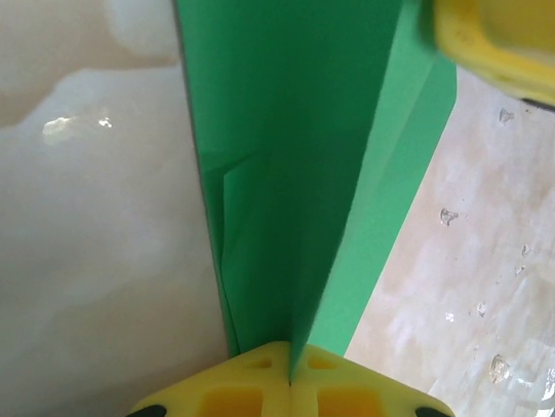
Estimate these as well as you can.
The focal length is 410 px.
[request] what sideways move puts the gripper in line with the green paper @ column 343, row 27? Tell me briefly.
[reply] Looks like 0.3 in to the right.
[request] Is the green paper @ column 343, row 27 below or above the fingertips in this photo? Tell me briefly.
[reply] In the photo, the green paper @ column 343, row 27 is above the fingertips.
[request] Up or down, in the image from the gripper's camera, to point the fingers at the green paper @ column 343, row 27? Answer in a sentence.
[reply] It has to go up to point at the green paper @ column 343, row 27.
